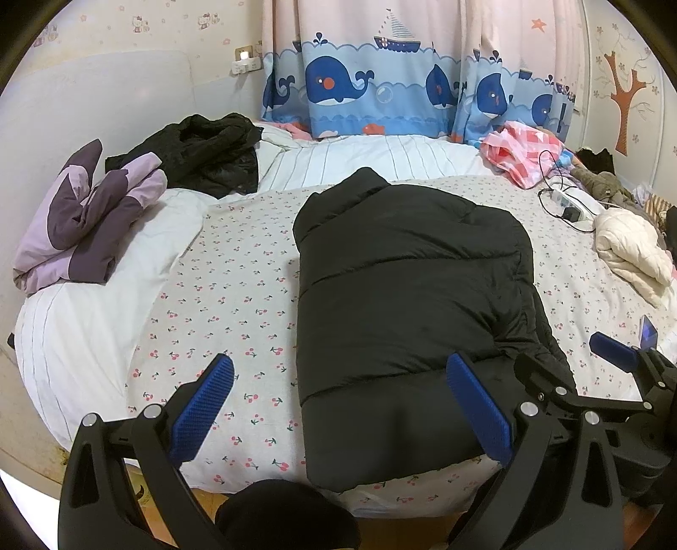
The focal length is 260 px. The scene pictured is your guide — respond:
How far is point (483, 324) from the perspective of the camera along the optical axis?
18.3 cm

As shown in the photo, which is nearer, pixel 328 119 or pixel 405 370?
pixel 405 370

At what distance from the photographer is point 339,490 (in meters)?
0.135

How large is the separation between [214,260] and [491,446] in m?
0.520

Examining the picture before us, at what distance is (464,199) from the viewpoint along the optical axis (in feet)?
0.969

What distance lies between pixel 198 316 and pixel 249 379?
0.508 feet

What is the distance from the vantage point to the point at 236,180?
0.703 metres

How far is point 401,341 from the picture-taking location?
17.5cm

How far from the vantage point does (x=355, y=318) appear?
198 mm

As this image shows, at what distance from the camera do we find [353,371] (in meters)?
0.172

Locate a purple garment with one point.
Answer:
(89, 215)

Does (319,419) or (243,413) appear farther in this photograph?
(243,413)

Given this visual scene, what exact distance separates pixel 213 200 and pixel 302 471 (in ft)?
2.238

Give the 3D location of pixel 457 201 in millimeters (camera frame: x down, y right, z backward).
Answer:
(-102, 146, -289)

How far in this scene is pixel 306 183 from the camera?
2.432ft

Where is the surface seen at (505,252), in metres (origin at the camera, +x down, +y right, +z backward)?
(-0.031, 0.166, -0.222)

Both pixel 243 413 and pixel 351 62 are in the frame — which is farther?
pixel 351 62

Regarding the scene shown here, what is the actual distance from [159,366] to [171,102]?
118.0 cm
